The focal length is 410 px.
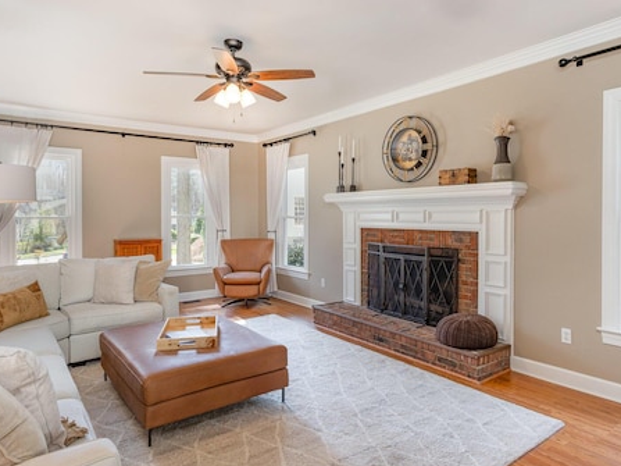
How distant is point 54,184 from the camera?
5351 mm

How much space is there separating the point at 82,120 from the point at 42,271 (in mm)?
2461

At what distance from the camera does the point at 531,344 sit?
3464mm

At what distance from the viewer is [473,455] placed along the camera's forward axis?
2.31 meters

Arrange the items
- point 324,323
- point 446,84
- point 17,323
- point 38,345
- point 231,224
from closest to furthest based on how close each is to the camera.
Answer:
point 38,345, point 17,323, point 446,84, point 324,323, point 231,224

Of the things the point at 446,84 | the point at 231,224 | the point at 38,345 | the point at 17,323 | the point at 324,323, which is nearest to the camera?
the point at 38,345

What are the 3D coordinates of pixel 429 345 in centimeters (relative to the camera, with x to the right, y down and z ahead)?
(105, 98, 362)

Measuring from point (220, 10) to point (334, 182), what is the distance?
3.08 meters

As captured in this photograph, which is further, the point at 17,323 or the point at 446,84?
the point at 446,84

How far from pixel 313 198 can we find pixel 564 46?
11.5ft

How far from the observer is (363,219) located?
16.4 ft

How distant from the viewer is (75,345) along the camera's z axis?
3.63m

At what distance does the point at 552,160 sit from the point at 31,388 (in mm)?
3608

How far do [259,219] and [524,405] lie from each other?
496 cm

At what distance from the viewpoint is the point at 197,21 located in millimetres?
2814

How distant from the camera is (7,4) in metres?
2.62

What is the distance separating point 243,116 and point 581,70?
3.90 m

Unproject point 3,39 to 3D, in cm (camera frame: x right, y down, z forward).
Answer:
(-236, -149, 314)

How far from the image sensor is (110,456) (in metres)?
1.33

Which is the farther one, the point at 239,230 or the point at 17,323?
the point at 239,230

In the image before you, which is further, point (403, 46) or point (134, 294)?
point (134, 294)

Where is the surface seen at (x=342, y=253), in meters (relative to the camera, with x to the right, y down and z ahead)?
(0.42, 0.26, 5.35)

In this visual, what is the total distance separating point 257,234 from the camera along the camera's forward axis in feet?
23.1
